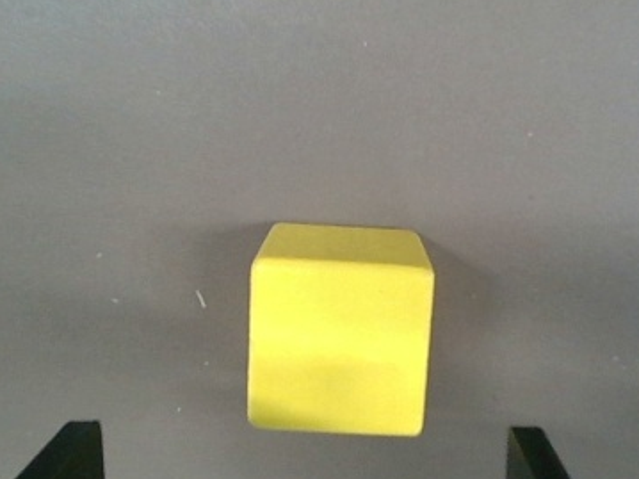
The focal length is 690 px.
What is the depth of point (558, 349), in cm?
23.7
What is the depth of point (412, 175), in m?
0.228
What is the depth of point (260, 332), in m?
0.186
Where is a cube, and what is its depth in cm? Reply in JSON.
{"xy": [337, 328], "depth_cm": 18.5}
